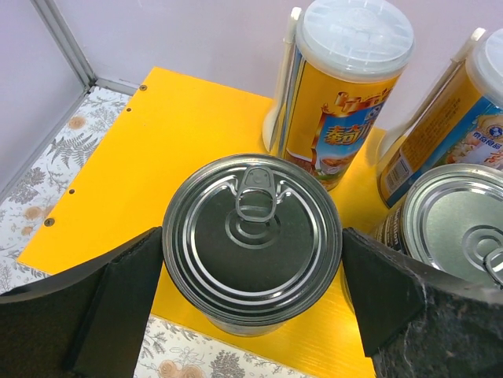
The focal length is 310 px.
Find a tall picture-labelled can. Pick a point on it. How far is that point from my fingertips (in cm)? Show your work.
Where the fingertips would meet: pixel (252, 231), depth ≈ 14.9 cm
Tall picture-labelled can: pixel (354, 45), depth ≈ 16.1 cm
Forward = object depth - fingertip depth = 16.1 - 14.9 = 1.2 cm
Right of the fingertips ≈ 5.3 cm
Down from the fingertips ≈ -9.6 cm
Straight-line distance = √(forward² + right² + down²) = √(1.2² + 5.3² + (-9.6)²) = 11.0 cm
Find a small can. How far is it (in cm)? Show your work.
Pixel: (252, 239)
Edge pixels: (182, 294), (321, 186)
Apparent span = √((321 - 182)² + (294 - 186)²) = 176 px
True span ≈ 7.6 cm
Depth = focal length · true span / apparent span = 310 · 7.6 / 176 = 13.4 cm
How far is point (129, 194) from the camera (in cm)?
27.4
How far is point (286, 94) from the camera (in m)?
0.21
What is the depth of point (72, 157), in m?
0.69
